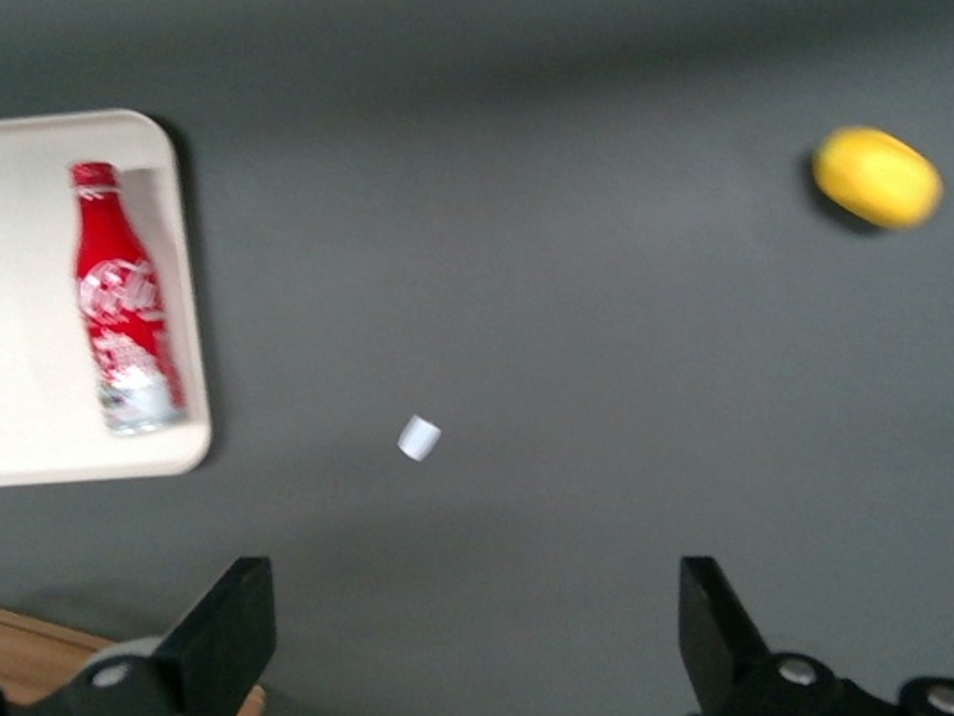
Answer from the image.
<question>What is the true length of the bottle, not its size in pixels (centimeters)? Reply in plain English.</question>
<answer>Looks like 19.5 cm.</answer>
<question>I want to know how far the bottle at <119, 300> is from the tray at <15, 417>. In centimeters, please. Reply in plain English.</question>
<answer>Close to 14.5 cm.</answer>
